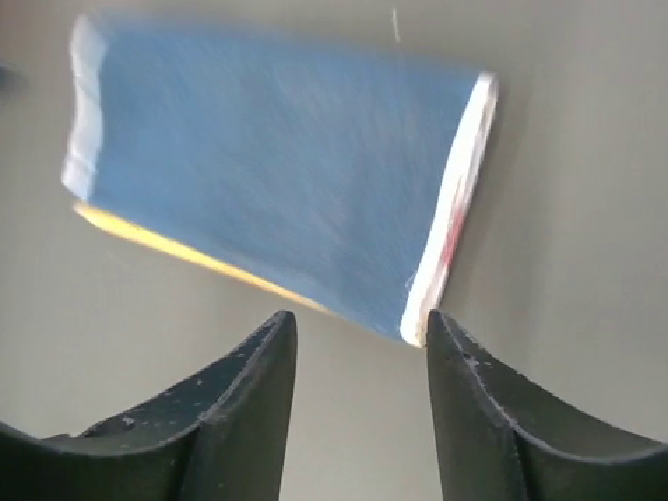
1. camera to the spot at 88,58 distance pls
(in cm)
About 37.6 centimetres
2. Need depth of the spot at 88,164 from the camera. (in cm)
About 37.7 centimetres
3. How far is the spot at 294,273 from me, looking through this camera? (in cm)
About 29.7 centimetres
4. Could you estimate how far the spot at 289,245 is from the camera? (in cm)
About 30.2 centimetres
